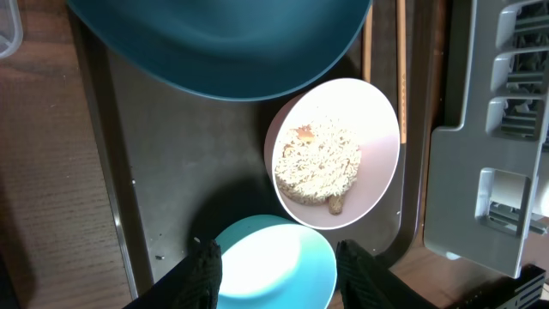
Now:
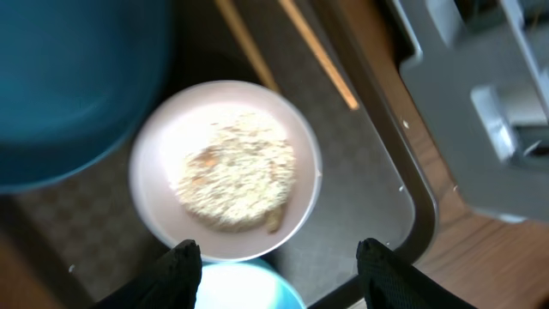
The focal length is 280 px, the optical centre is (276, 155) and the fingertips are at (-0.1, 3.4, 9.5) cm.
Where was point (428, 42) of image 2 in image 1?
[470, 124]
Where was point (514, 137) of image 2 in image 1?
[488, 207]
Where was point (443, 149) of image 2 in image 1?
[430, 195]
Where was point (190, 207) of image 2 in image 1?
[274, 168]
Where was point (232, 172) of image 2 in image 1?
[320, 153]
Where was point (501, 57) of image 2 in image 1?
[519, 158]
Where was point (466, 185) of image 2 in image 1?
[432, 226]
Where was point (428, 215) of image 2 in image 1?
[407, 237]
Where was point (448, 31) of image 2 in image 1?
[491, 124]
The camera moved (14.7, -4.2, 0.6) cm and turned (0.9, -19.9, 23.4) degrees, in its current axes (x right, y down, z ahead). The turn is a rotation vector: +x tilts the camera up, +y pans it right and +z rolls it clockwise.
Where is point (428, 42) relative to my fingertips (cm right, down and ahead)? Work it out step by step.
Same point in image 1: (470, 124)
Lens distortion: small
With the camera's turn undone = (470, 124) rotated by (-0.9, 19.9, -23.4) degrees = (619, -10)
Parallax in x = 619 - 428 = 191 px
Pixels from centre = 619 - 276 = 343 px
Depth = (focal length × move right - pixels from centre × move ahead) / parallax = (280 × 14.7 - 343 × 0.6) / 191 = (4116 - 205.8) / 191 = 3910.2 / 191 = 20.5 cm
Right of the camera = (x - centre x) × depth / focal length = (428 - 276) × 20.5 / 280 = 11.1 cm
Down from the camera = (y - centre y) × depth / focal length = (42 - 155) × 20.5 / 280 = -8.3 cm
Offset = (right, down, depth) - fingertips = (11.1, -8.3, 20.5) - (-0.1, 3.4, 9.5) = (11.2, -11.7, 11.0) cm
Would the fingertips close on that exact spot? no
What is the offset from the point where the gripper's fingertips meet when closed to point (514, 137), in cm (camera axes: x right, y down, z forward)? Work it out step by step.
Same point in image 1: (488, 207)
Lens distortion: small
With the camera's turn undone = (488, 207) rotated by (-0.9, 19.9, -23.4) degrees = (713, 80)
Parallax in x = 713 - 514 = 199 px
Pixels from centre = 713 - 276 = 437 px
Depth = (focal length × move right - pixels from centre × move ahead) / parallax = (280 × 14.7 - 437 × 0.6) / 199 = (4116 - 262.2) / 199 = 3853.8 / 199 = 19.4 cm
Right of the camera ≈ 16.7 cm
Down from the camera ≈ -1.2 cm
Offset = (right, down, depth) - fingertips = (16.7, -1.2, 19.4) - (-0.1, 3.4, 9.5) = (16.8, -4.6, 9.9) cm
Would the fingertips close on that exact spot? no
